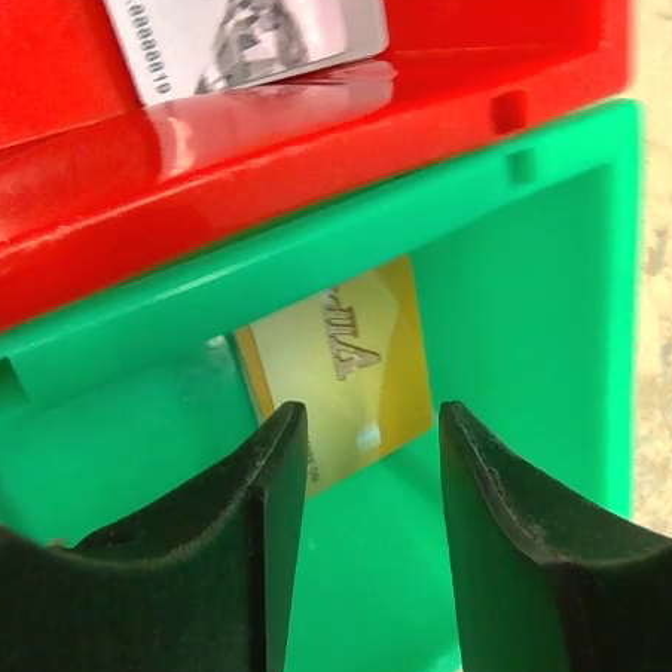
**Question:** To push the green plastic tray located at <518, 265> aside, should the gripper travel along the right or left part of the frame? Answer in JSON.
**Answer:** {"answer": "right"}

**Question:** Which way should the wrist camera pan, right or left, to bring the green plastic tray located at <518, 265> to the middle of the image? Answer in JSON.
**Answer:** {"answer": "right"}

